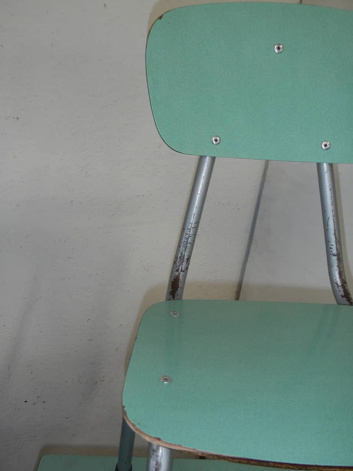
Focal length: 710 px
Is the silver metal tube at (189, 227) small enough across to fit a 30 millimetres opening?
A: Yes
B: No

A

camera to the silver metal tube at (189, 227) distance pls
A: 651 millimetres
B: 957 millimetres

B

